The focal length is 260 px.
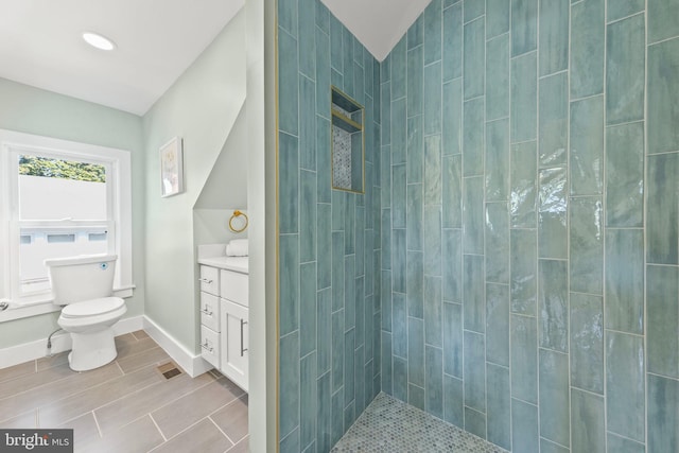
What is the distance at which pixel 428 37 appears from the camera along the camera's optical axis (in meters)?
1.44

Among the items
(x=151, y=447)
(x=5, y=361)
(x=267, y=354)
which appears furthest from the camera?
(x=5, y=361)

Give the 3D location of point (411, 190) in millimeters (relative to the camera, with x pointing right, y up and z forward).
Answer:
(423, 213, 1533)

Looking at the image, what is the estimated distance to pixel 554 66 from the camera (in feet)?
3.62

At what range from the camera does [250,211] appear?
106 centimetres

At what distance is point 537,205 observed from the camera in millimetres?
1155

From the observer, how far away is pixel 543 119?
1.13 meters

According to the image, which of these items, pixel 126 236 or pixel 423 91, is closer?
pixel 423 91

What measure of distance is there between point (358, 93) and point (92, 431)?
7.76 ft

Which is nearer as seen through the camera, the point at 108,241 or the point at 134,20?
the point at 134,20

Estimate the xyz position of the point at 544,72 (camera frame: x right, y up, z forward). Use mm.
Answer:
(890, 667, 1124)

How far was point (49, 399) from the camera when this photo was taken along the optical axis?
1.67 metres

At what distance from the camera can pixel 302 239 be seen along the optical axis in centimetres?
111

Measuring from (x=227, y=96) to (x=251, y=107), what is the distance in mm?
807

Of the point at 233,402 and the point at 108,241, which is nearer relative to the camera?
the point at 233,402

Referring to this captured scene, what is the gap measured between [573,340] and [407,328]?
0.75 meters

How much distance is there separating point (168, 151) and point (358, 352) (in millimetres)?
2225

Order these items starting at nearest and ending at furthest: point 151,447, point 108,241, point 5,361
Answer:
point 151,447 < point 5,361 < point 108,241

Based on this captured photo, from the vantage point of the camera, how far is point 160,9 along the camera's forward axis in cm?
146

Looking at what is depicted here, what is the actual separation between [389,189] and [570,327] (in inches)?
42.2

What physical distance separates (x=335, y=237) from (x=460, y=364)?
0.95 meters

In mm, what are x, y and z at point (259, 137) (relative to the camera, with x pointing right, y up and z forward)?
(-315, 350, 1020)

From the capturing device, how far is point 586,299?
1061mm
